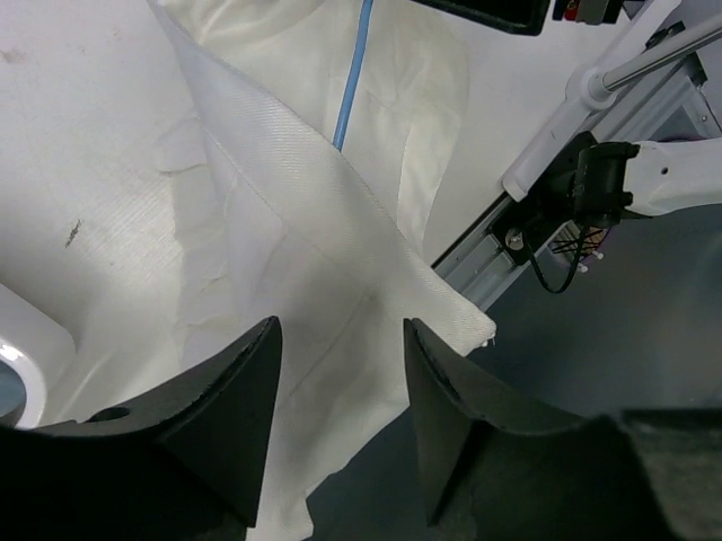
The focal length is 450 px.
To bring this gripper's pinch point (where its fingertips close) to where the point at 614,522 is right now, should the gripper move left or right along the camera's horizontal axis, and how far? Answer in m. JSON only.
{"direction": "right", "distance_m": 0.024}

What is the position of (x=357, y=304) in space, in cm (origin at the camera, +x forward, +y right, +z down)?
(17.6, -0.1, 1.2)

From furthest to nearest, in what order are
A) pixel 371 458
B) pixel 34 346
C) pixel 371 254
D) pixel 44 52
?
pixel 371 458
pixel 44 52
pixel 34 346
pixel 371 254

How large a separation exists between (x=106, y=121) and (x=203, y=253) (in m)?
0.160

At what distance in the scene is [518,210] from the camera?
558 millimetres

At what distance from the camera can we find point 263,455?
12.2 centimetres

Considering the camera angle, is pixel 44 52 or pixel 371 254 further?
pixel 44 52

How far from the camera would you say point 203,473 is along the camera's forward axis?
7.6 centimetres

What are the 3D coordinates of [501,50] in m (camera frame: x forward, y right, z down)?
(0.552, 0.179, -0.283)

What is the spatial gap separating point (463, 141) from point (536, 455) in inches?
21.41

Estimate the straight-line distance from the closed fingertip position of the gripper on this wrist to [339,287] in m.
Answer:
0.026

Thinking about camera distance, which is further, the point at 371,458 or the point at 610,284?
the point at 610,284

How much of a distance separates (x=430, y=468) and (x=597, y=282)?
60.6 cm

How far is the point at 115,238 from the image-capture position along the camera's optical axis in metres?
0.448

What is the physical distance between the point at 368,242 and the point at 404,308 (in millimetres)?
34

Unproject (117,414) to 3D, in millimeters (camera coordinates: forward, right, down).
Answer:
(73, -40, 23)

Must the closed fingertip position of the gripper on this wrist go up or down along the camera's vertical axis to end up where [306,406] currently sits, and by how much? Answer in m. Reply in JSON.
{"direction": "down", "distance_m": 0.034}

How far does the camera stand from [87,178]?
0.438m

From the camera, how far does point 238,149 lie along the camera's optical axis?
16.7 cm

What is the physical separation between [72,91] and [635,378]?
794mm

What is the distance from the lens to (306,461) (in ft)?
0.566

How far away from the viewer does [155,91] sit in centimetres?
44.9

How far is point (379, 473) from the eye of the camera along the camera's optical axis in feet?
1.781

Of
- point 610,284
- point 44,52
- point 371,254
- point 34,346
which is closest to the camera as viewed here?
point 371,254

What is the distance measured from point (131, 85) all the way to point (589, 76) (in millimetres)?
540

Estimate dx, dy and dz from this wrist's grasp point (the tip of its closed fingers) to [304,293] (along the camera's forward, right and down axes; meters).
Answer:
(0.023, -0.016, -0.010)

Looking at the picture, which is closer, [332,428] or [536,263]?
[332,428]
